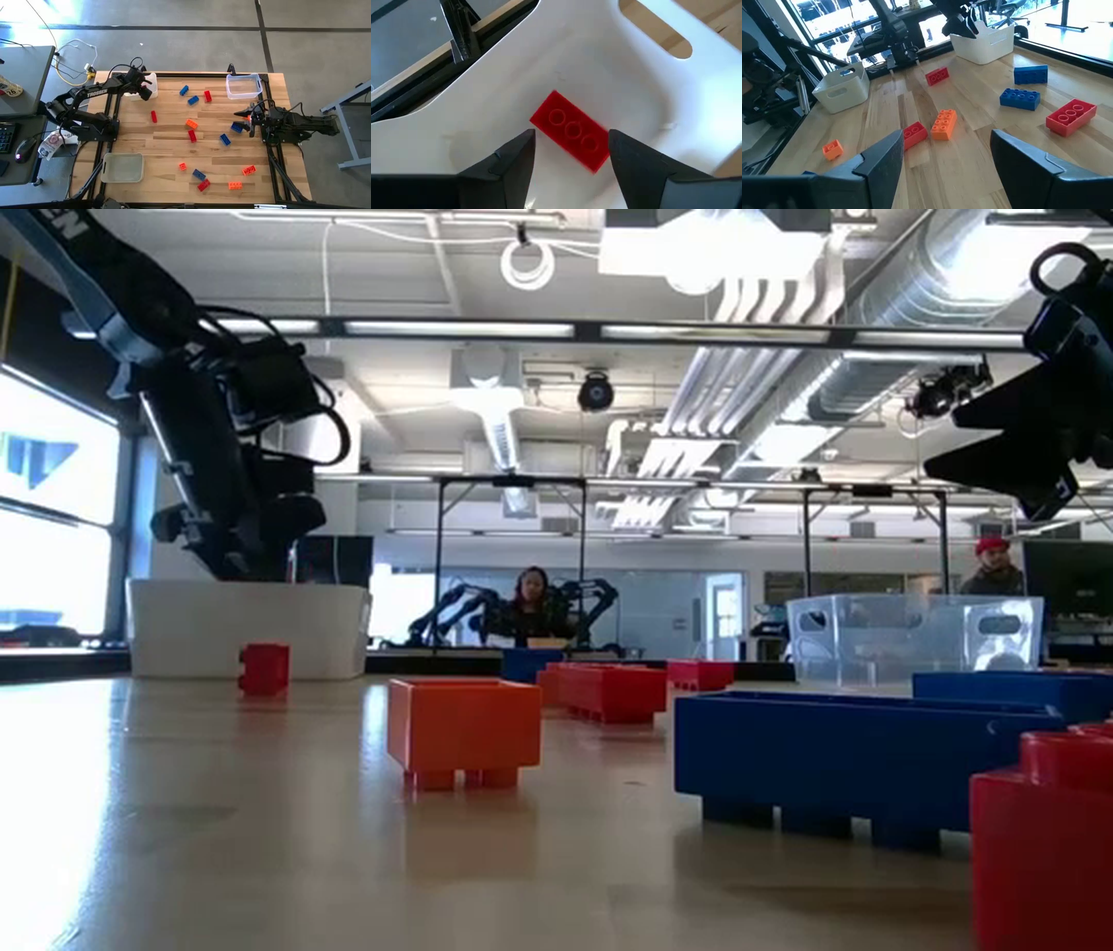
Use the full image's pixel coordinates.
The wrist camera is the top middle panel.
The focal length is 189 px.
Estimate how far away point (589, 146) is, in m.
0.14
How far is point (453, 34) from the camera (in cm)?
16.3
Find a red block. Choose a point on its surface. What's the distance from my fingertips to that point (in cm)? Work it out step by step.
Where the fingertips would meet: at (575, 139), depth ≈ 11.0 cm
Red block: at (570, 130), depth ≈ 14.1 cm
Forward = object depth − fingertip depth = 14.1 − 11.0 = 3.1 cm
Right of the fingertips ≈ 0.0 cm
Down from the fingertips ≈ -0.1 cm
Total distance = √(forward² + right² + down²) = √(3.1² + 0.0² + (-0.1)²) = 3.1 cm
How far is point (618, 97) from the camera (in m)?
0.17
